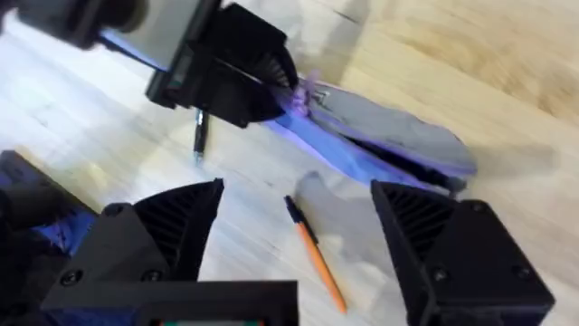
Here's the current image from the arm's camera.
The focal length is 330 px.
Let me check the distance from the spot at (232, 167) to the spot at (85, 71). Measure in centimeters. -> 25.7
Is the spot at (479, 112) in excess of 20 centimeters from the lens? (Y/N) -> Y
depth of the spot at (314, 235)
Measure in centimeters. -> 38.2
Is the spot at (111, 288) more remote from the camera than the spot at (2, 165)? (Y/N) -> N
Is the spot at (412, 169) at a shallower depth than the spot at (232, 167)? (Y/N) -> Y
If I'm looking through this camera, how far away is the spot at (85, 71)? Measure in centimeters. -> 46.1
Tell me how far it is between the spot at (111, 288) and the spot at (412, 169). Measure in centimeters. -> 26.7
